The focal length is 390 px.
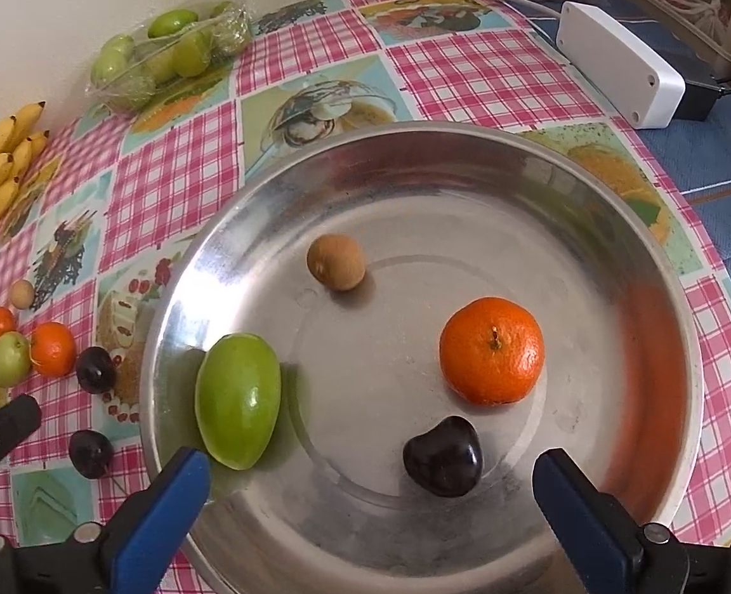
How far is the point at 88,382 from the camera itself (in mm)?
180

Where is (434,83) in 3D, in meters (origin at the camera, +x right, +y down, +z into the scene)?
(0.048, -0.151, 0.242)

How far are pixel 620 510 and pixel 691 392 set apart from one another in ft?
0.244

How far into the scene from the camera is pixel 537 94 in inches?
8.80

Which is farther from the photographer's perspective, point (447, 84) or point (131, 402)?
point (447, 84)

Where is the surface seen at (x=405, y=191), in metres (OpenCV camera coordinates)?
(0.021, -0.055, 0.196)

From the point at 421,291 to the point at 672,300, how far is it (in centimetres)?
11.2

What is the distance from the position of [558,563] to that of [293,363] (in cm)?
14.5

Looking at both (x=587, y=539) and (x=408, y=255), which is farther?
(x=408, y=255)

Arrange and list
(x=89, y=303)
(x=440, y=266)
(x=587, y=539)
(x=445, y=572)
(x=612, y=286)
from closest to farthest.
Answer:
(x=587, y=539), (x=445, y=572), (x=612, y=286), (x=440, y=266), (x=89, y=303)

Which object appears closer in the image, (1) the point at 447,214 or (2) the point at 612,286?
(2) the point at 612,286

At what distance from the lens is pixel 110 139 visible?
1.041ft

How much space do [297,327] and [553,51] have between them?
289mm

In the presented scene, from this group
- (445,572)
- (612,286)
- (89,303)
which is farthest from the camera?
(89,303)

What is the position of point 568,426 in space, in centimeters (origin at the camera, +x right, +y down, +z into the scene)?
(8.4, 5.2, 13.9)

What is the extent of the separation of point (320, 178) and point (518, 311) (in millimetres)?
117

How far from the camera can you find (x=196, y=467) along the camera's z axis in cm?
9.2

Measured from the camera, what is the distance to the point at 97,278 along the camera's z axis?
23.3 centimetres

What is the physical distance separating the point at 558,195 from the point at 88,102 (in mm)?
561

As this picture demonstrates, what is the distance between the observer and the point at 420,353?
0.548 ft

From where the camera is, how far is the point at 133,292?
0.218 m

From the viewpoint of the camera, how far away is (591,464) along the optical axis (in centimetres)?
12.9

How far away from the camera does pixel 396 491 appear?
0.473 feet
